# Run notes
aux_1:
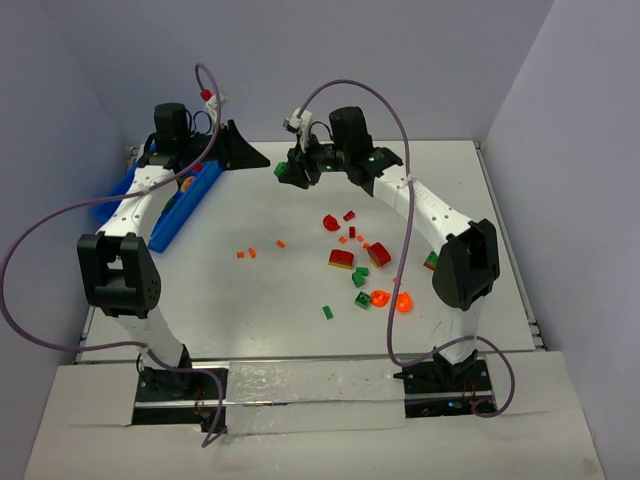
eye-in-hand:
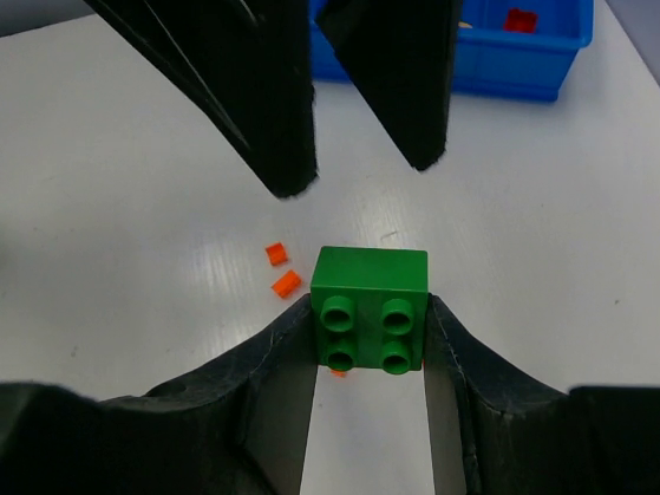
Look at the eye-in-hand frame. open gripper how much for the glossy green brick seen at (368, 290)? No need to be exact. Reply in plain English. A grasp on the glossy green brick seen at (368, 290) requires a jaw opening of about 3cm.
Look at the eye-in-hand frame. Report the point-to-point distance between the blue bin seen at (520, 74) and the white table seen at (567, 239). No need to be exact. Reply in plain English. The real-world distance between the blue bin seen at (520, 74) and the white table seen at (567, 239) is approximately 16cm.
